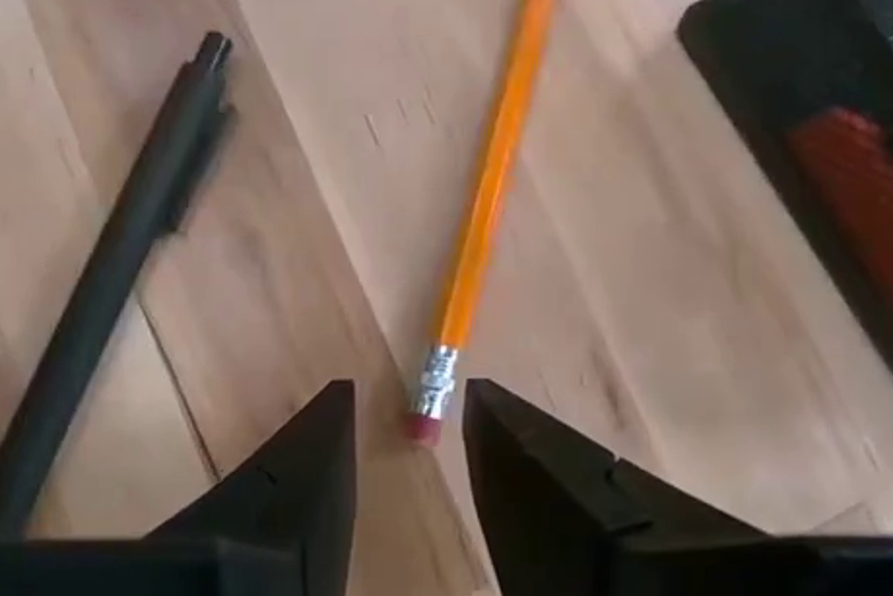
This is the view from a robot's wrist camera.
Q: Still short of the orange pencil at (x=544, y=4) after the jaws advance 4.6 in straight ahead?
A: no
Q: Looking at the gripper, is the orange pencil at (x=544, y=4) off to its left or its right?
A: right
Q: How far above or below the gripper's pointing line is the orange pencil at (x=544, y=4) in the wrist camera image?
A: 2.6 in up
